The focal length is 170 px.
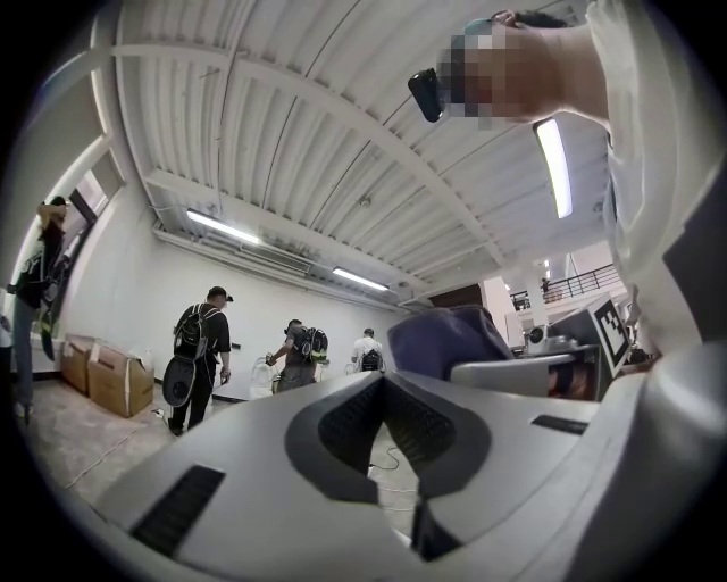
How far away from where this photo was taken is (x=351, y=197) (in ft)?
6.418

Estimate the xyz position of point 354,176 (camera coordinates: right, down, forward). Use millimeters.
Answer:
(-124, -1207, 1679)

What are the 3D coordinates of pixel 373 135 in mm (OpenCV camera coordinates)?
(54, -1217, 1112)

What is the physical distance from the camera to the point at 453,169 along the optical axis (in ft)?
4.580

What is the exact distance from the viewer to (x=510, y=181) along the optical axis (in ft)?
4.281

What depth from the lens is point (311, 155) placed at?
1450 millimetres

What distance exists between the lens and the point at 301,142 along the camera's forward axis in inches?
51.79

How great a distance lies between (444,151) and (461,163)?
0.687ft

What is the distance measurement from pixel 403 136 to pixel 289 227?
196.6cm

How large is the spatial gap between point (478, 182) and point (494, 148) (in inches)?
15.88

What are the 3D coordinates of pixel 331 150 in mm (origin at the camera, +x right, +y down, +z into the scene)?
(-345, -1340, 1401)

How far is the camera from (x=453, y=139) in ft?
3.662

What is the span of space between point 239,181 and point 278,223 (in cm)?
81.0

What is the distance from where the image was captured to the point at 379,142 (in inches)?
45.66

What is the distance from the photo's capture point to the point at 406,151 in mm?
1252

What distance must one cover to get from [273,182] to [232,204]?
78.2 cm

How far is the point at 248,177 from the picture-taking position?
66.03 inches
